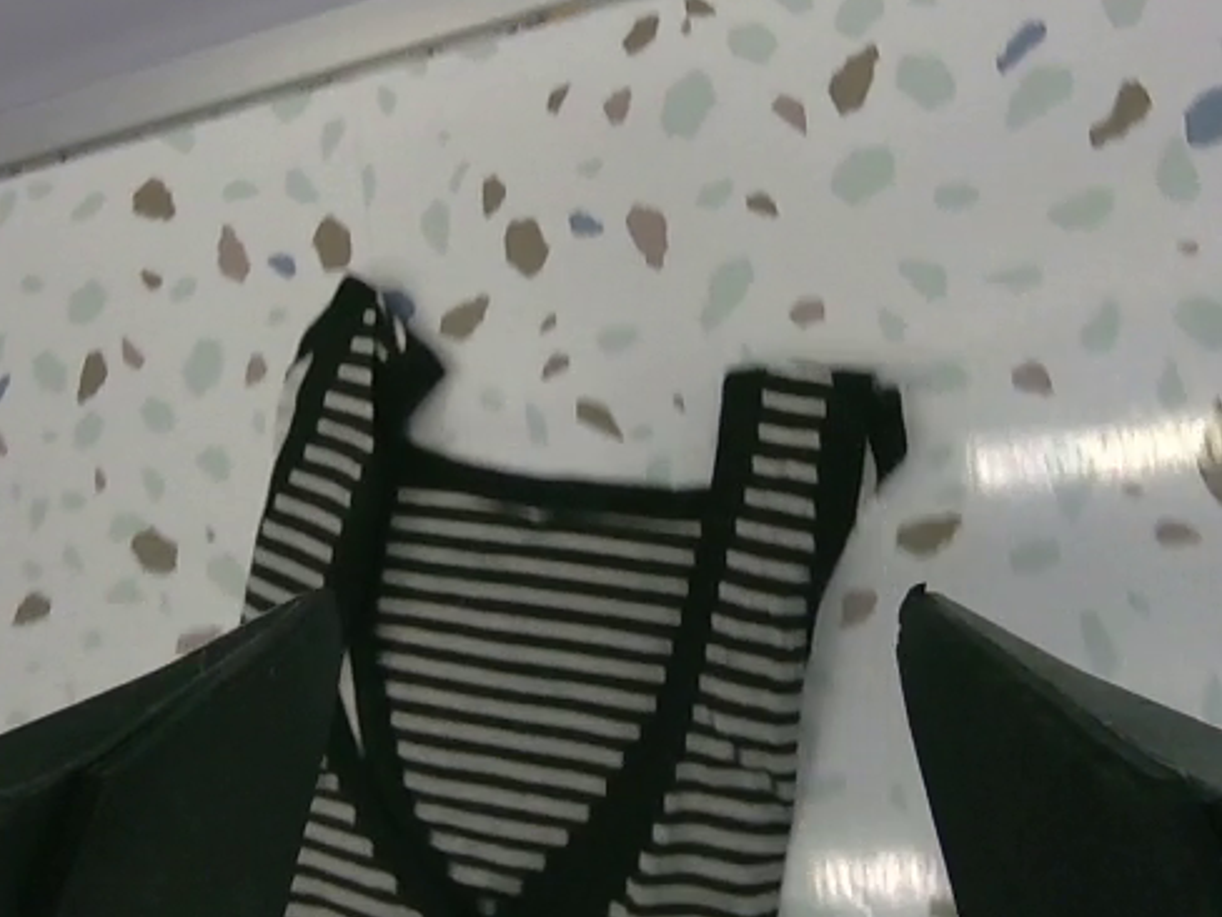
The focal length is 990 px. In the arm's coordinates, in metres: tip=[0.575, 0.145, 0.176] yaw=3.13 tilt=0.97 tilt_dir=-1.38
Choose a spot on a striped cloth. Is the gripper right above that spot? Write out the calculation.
Striped cloth: at (537, 890)
Where the gripper would land: (767, 589)
Gap right in the image ~ -0.075 m
Gap up in the image ~ -0.097 m
Image right, in the arm's axes = (cos(yaw), sin(yaw)) = (cos(3.13), sin(3.13)) = (-1.000, 0.012)
Image up, in the arm's axes = (-sin(yaw), cos(yaw)) = (-0.012, -1.000)
Move = gap right * image right + gap up * image up = -0.075 * (-1.000, 0.012) + (-0.097) * (-0.012, -1.000) = (0.076, 0.096) m
New position = tip + move = (0.575, 0.145) + (0.076, 0.096) = (0.651, 0.241) m
Length of the move = sqrt(0.076**2 + 0.096**2) = 0.122 m
Lined up (within 0.02 m)? 0.122 >= 0.02, so no
